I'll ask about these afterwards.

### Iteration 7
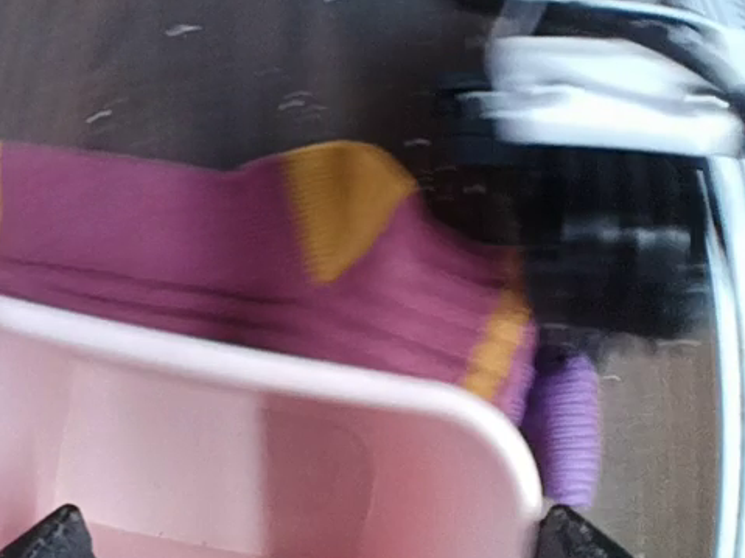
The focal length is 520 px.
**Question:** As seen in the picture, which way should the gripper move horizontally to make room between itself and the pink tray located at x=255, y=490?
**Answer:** right

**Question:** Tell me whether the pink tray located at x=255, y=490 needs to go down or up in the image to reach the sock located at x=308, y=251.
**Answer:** up


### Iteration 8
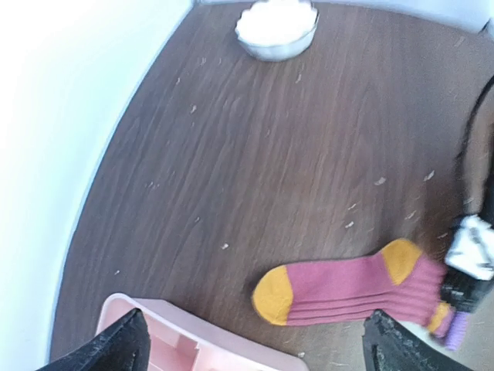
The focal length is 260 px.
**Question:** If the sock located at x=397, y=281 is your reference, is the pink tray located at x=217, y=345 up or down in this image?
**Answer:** down

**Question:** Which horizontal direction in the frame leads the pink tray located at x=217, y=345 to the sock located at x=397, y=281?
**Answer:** right

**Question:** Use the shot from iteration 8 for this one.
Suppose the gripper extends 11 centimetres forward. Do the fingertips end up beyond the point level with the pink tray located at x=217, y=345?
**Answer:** yes

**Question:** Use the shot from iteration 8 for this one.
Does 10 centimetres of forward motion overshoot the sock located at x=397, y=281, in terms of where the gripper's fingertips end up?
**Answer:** no

